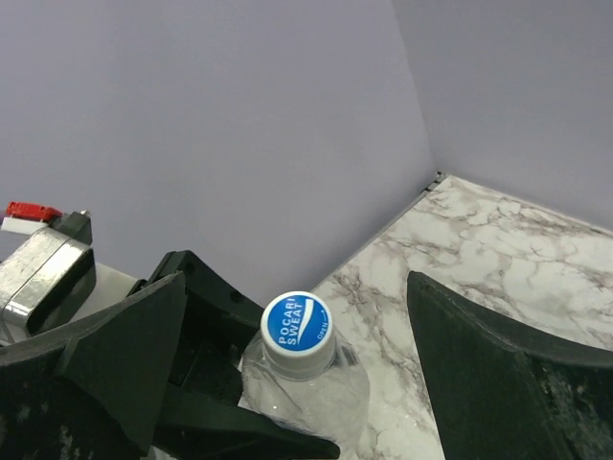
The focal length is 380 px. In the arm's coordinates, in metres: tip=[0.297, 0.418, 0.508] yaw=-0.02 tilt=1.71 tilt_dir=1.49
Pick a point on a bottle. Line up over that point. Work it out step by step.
Bottle: pixel (305, 378)
Going straight down, the gripper lands at: (305, 297)
Error right in the picture ~ -0.011 m
Error up in the picture ~ -0.020 m
Picture right, in the arm's axes = (cos(yaw), sin(yaw)) = (cos(-0.02), sin(-0.02)) = (1.000, -0.020)
Picture up, in the arm's axes = (-sin(yaw), cos(yaw)) = (0.020, 1.000)
Move = error right * picture right + error up * picture up = -0.011 * (1.000, -0.020) + (-0.020) * (0.020, 1.000) = (-0.011, -0.020) m
Goal = tip + move = (0.297, 0.418) + (-0.011, -0.020) = (0.286, 0.398) m
Distance to move = sqrt((-0.011)**2 + (-0.020)**2) = 0.023 m
Lined up to begin with (within 0.02 m)? 0.023 >= 0.02, so no
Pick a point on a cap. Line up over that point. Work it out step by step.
Cap: pixel (297, 326)
Going straight down, the gripper lands at: (305, 297)
Error right in the picture ~ -0.004 m
Error up in the picture ~ -0.012 m
Picture right, in the arm's axes = (cos(yaw), sin(yaw)) = (cos(-0.02), sin(-0.02)) = (1.000, -0.020)
Picture up, in the arm's axes = (-sin(yaw), cos(yaw)) = (0.020, 1.000)
Move = error right * picture right + error up * picture up = -0.004 * (1.000, -0.020) + (-0.012) * (0.020, 1.000) = (-0.004, -0.012) m
Goal = tip + move = (0.297, 0.418) + (-0.004, -0.012) = (0.293, 0.406) m
Distance to move = sqrt((-0.004)**2 + (-0.012)**2) = 0.013 m
Lined up to begin with (within 0.02 m)? 0.013 < 0.02, so yes
